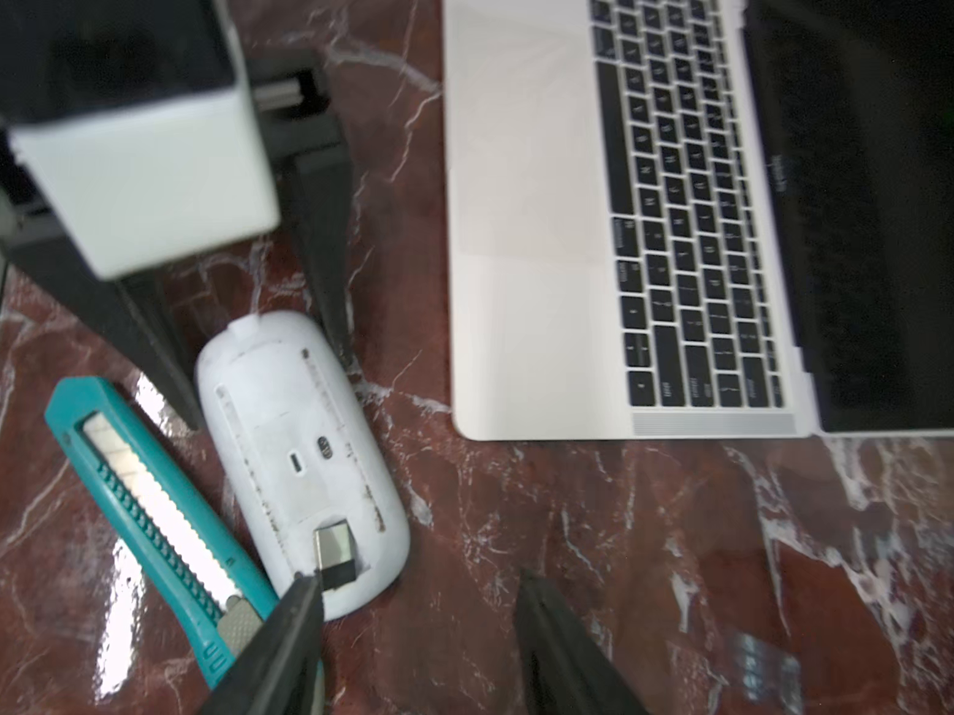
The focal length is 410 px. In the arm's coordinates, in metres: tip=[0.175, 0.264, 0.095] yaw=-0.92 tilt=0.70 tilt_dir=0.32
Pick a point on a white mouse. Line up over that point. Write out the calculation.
White mouse: at (298, 458)
Where the gripper would land: (377, 540)
Error right in the image ≈ -0.030 m
Error up in the image ≈ 0.028 m
Image right, in the arm's axes = (cos(yaw), sin(yaw)) = (cos(-0.92), sin(-0.92)) = (0.606, -0.796)
Image up, in the arm's axes = (-sin(yaw), cos(yaw)) = (0.796, 0.606)
Move = error right · image right + error up · image up = -0.030 · (0.606, -0.796) + 0.028 · (0.796, 0.606) = (0.004, 0.041) m
New position = tip + move = (0.175, 0.264) + (0.004, 0.041) = (0.179, 0.305) m
Distance to move = √(0.004² + 0.041²) = 0.041 m
Lined up already (within 0.02 m)? 0.041 ≥ 0.02, so no
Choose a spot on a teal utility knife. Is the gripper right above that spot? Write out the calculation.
Teal utility knife: at (158, 503)
Where the gripper would land: (377, 540)
Error right in the image ≈ -0.082 m
Error up in the image ≈ 0.012 m
Image right, in the arm's axes = (cos(yaw), sin(yaw)) = (cos(-0.92), sin(-0.92)) = (0.606, -0.796)
Image up, in the arm's axes = (-sin(yaw), cos(yaw)) = (0.796, 0.606)
Move = error right · image right + error up · image up = -0.082 · (0.606, -0.796) + 0.012 · (0.796, 0.606) = (-0.040, 0.073) m
New position = tip + move = (0.175, 0.264) + (-0.040, 0.073) = (0.135, 0.337) m
Distance to move = √((-0.040)² + 0.073²) = 0.083 m
Lined up (within 0.02 m)? 0.083 ≥ 0.02, so no
